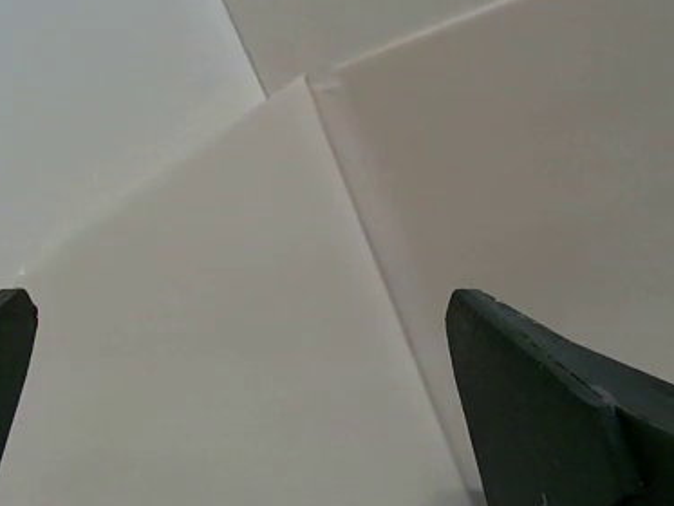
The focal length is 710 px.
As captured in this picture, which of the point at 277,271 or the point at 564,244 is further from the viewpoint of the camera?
the point at 564,244

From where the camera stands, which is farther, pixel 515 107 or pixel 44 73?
pixel 515 107

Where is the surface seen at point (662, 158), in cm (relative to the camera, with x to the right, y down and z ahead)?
(27.7, -8.2, 62.4)

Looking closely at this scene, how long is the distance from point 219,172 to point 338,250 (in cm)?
19.4

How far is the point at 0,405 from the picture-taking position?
12.5 centimetres

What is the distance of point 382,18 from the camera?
0.649m

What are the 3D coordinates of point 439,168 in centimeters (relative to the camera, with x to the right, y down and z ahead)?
(10.0, -8.3, 70.1)

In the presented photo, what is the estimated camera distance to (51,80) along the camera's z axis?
1.578 feet

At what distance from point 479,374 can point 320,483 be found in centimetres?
49.9

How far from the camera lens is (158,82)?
58.7cm

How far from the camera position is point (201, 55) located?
65.4 cm

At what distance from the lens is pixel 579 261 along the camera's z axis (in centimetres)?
69.7

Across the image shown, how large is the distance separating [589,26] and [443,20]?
0.121m

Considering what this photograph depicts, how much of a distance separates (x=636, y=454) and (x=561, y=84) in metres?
0.590

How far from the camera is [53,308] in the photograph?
37.8cm

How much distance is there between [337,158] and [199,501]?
0.387 metres

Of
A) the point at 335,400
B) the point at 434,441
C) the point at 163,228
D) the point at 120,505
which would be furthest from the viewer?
the point at 434,441

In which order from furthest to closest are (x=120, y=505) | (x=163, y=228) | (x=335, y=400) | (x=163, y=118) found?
(x=335, y=400) > (x=163, y=118) > (x=163, y=228) > (x=120, y=505)

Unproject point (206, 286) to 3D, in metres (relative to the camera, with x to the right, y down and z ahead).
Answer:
(-0.094, 0.024, 0.506)

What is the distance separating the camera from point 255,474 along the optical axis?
52.1cm

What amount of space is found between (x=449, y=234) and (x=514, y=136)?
0.124 metres

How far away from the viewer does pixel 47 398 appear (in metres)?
0.365
